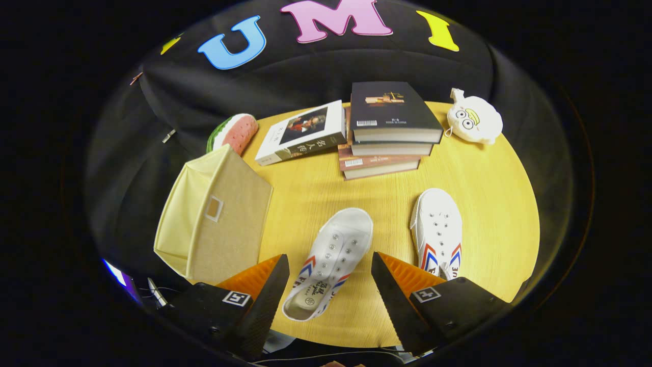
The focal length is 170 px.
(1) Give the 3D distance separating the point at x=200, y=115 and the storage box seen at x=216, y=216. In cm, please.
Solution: about 86.5cm
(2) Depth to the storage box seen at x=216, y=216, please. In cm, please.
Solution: about 22.9cm
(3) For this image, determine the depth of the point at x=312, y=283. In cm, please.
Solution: about 22.3cm
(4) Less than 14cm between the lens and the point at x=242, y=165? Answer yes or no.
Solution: no
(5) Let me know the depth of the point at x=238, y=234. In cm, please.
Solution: about 27.5cm
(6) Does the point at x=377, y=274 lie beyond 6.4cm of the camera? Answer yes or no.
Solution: yes
